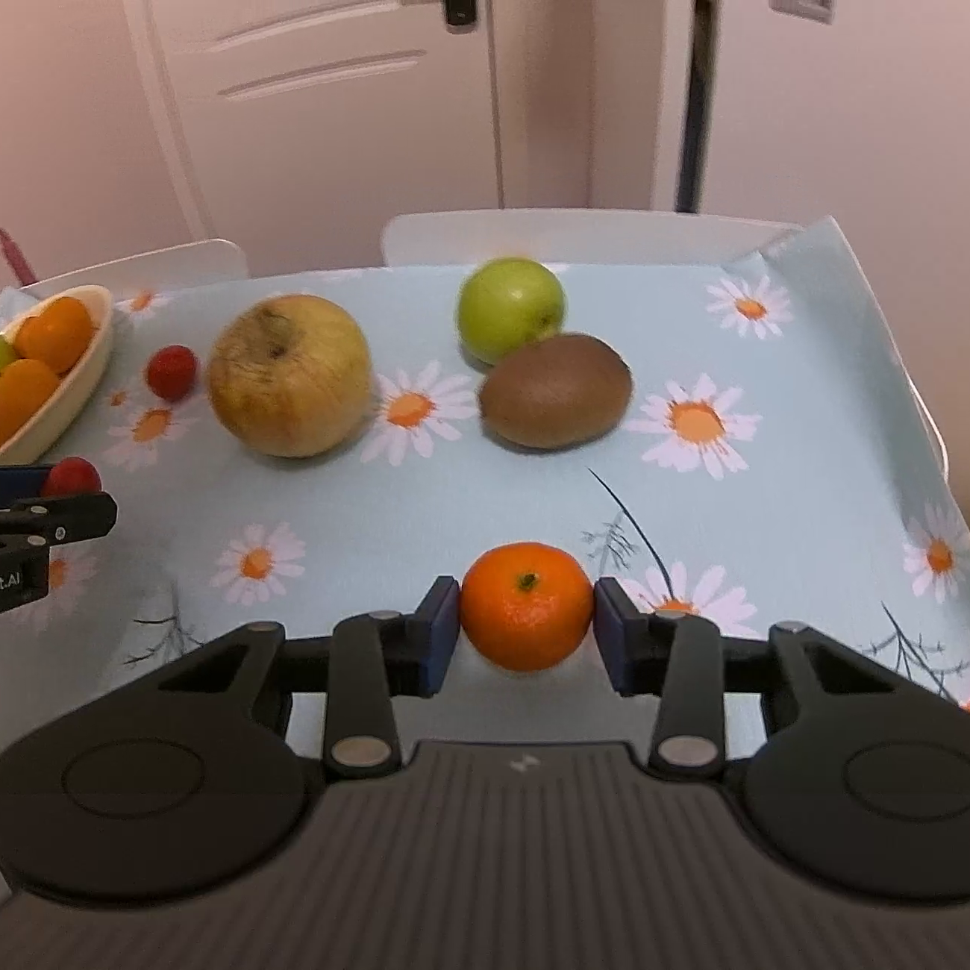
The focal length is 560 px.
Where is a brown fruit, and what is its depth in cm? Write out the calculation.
Pixel: (559, 392)
Endpoints: (481, 416), (628, 370)
Size in pixels = √((628 - 481)² + (416 - 370)²) = 154 px
Actual size ≈ 6.5 cm
Depth = focal length · actual size / size in pixels = 560 · 6.5 / 154 = 23.6 cm
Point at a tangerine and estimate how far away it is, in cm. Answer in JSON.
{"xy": [525, 607], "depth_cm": 13.3}
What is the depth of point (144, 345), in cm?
31.8
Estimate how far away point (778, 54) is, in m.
0.272
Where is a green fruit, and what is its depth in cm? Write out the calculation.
Pixel: (513, 304)
Endpoints: (458, 328), (558, 281)
Size in pixels = √((558 - 458)² + (328 - 281)²) = 110 px
Actual size ≈ 5.2 cm
Depth = focal length · actual size / size in pixels = 560 · 5.2 / 110 = 26.5 cm
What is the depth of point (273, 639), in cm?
8.5
